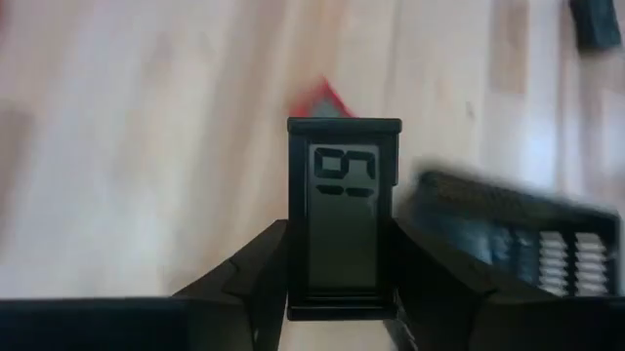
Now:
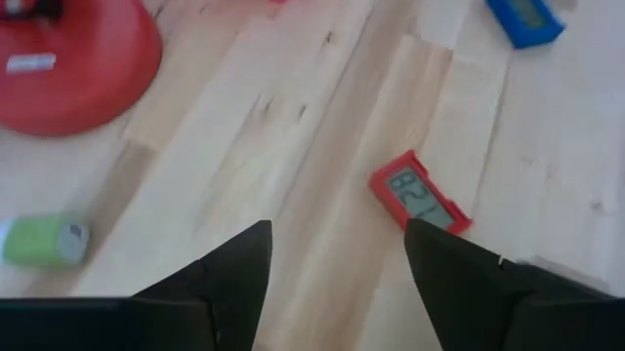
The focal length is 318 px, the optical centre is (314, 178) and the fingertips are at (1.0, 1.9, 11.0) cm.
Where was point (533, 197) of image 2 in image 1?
[426, 109]
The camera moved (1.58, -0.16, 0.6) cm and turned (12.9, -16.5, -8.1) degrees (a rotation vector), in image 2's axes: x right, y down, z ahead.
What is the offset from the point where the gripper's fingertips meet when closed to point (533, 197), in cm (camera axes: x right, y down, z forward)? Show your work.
Match in image 1: (426, 109)
Lens distortion: small, but the point shifts too little to triangulate reliably
Depth by eye ≈ 22.0 cm
Right of the camera ≈ 15.4 cm
Down from the camera ≈ 1.3 cm
Offset = (right, down, depth) − fingertips = (15.4, 1.3, 22.0) − (1.0, 1.9, 11.0) = (14.4, -0.6, 11.0) cm
Between the fingers? no
